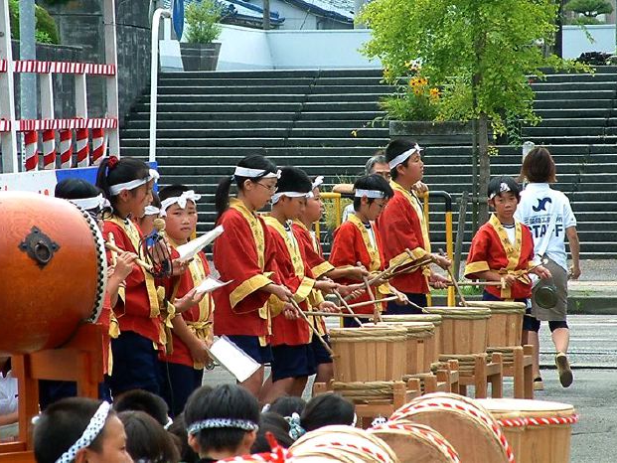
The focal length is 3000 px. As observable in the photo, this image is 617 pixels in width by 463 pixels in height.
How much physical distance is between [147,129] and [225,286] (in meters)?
33.4

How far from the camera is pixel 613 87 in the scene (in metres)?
53.2

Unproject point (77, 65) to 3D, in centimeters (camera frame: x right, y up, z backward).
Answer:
(-193, 139, -2510)

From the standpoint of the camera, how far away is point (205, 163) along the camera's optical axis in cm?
5026

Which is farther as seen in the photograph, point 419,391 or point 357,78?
point 357,78

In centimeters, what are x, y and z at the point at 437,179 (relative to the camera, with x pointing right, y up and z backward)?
(207, 84, -4812)

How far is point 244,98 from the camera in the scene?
54662mm

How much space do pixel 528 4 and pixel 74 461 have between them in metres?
30.2

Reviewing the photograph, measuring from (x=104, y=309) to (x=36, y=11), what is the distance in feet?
76.8

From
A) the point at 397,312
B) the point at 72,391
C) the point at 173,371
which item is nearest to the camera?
the point at 72,391

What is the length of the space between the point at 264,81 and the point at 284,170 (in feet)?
120

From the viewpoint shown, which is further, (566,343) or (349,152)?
(349,152)

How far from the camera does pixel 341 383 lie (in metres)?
17.7

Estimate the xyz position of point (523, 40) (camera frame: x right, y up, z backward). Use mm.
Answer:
(2875, 2563, -40143)

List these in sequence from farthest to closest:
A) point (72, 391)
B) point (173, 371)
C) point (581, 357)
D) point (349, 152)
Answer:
point (349, 152) → point (581, 357) → point (173, 371) → point (72, 391)

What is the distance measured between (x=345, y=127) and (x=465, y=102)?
34.1ft

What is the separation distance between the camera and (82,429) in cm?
1008

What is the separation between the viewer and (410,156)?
22809 mm

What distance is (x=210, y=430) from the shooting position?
35.6 ft

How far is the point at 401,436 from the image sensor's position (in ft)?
35.4

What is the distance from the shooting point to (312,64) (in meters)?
70.7

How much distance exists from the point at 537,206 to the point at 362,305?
4648mm

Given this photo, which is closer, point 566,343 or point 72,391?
point 72,391
